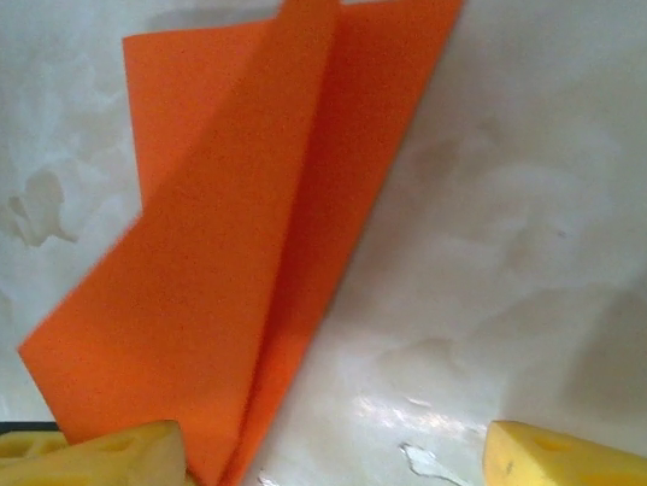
What's the length of the vector from the surface at x=300, y=215 to the surface at x=148, y=95? In mm, please. Just the number.

60

What's the length of the vector from the surface at x=42, y=201 to the surface at x=343, y=466? In mm, please. Just the number.

142

What's the length of the vector from the surface at x=45, y=480 to the surface at x=474, y=308? In mm, please. Just the number.

79

what is distance of the surface at x=474, y=308 to the camera
In mm, please. Just the number.

94

Could you check if the surface at x=148, y=95 is closer to the camera than 80mm? (Y/N)

N

